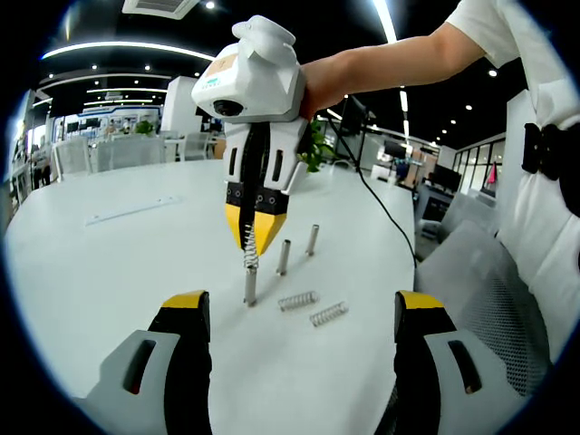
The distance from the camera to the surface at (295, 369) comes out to 14.3 cm.
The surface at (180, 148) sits 247.7 cm from the camera.
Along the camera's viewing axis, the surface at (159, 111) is 434.1 cm out.
